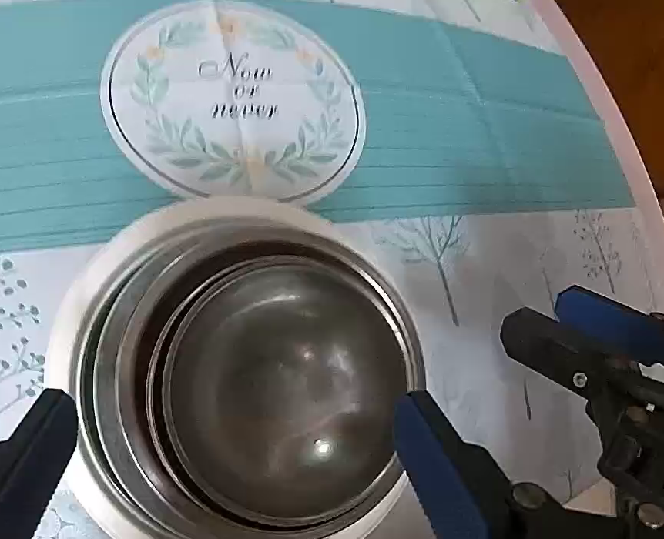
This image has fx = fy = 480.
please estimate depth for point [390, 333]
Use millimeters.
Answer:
213 mm
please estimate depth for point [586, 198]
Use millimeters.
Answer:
466 mm
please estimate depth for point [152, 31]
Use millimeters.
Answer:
317 mm
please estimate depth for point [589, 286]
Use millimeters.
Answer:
423 mm
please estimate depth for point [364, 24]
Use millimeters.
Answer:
409 mm
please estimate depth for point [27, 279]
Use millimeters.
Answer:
230 mm
